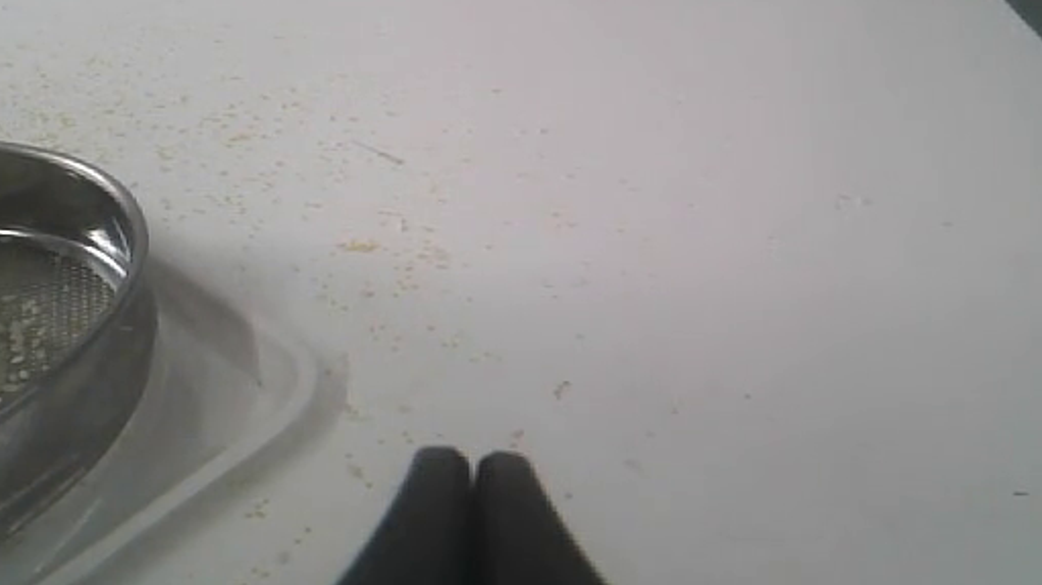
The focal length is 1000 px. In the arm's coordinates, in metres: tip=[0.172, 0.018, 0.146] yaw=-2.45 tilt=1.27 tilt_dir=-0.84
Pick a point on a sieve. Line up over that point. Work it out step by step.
Sieve: pixel (98, 333)
Where the gripper would land: below the picture
Offset right in the picture ≈ -0.121 m
Offset up in the picture ≈ 0.148 m
Picture right, in the arm's axes = (cos(yaw), sin(yaw)) = (cos(-2.45), sin(-2.45)) = (-0.770, -0.638)
Picture up, in the arm's axes = (-sin(yaw), cos(yaw)) = (0.638, -0.770)
Move = offset right × picture right + offset up × picture up = -0.121 × (-0.770, -0.638) + 0.148 × (0.638, -0.770) = (0.188, -0.037) m
Target = tip + move = (0.172, 0.018) + (0.188, -0.037) = (0.360, -0.019) m
Length of the move = √(0.188² + (-0.037)²) = 0.192 m
Already lined up (within 0.02 m)? 0.192 ≥ 0.02, so no
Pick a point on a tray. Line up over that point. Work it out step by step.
Tray: pixel (211, 422)
Where the gripper would land: below the picture
Offset right in the picture ≈ -0.102 m
Offset up in the picture ≈ 0.156 m
Picture right, in the arm's axes = (cos(yaw), sin(yaw)) = (cos(-2.45), sin(-2.45)) = (-0.770, -0.638)
Picture up, in the arm's axes = (-sin(yaw), cos(yaw)) = (0.638, -0.770)
Move = offset right × picture right + offset up × picture up = -0.102 × (-0.770, -0.638) + 0.156 × (0.638, -0.770) = (0.178, -0.055) m
Target = tip + move = (0.172, 0.018) + (0.178, -0.055) = (0.350, -0.037) m
Length of the move = √(0.178² + (-0.055)²) = 0.186 m
Already lined up (within 0.02 m)? 0.186 ≥ 0.02, so no
